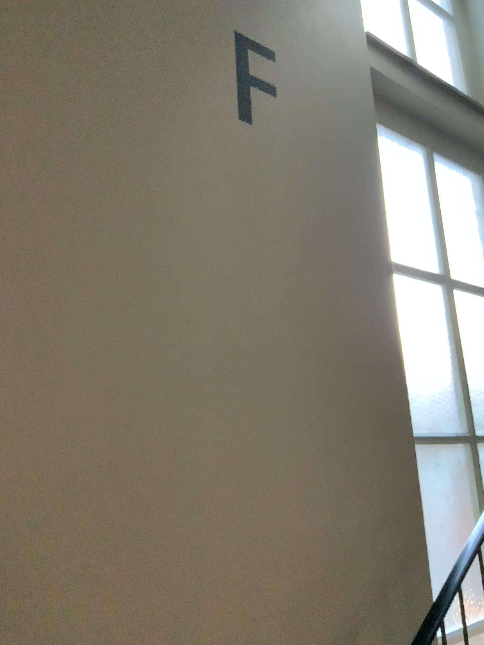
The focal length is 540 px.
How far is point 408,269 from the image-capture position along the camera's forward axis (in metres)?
2.95

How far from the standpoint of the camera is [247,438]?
1.70 m

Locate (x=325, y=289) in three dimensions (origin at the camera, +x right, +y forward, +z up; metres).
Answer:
(0.32, 2.09, 0.10)

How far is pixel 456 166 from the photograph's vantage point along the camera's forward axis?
349 cm

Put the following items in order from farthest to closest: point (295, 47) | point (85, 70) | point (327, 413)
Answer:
point (295, 47)
point (327, 413)
point (85, 70)

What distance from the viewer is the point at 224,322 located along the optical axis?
176 cm

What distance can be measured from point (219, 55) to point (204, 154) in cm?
45

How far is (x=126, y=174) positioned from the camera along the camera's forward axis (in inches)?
65.5

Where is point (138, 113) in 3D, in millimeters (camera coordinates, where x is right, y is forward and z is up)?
(-329, 1747, 651)

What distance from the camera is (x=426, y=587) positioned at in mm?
2055

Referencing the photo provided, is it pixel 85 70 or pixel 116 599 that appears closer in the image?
pixel 116 599

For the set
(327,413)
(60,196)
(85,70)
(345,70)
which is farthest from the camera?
(345,70)

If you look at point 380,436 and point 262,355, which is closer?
point 262,355

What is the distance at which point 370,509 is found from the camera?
1.96 m

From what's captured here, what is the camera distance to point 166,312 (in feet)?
5.36

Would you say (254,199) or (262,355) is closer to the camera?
(262,355)

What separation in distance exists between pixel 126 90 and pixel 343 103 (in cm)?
113

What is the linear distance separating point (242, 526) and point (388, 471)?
72cm

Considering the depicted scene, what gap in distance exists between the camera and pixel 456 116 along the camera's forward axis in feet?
10.9

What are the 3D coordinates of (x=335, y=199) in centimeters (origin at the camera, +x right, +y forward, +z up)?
(39, 227, 49)

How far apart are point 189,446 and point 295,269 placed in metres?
0.78

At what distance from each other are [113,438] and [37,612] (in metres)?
0.42

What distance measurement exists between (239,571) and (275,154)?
148 centimetres
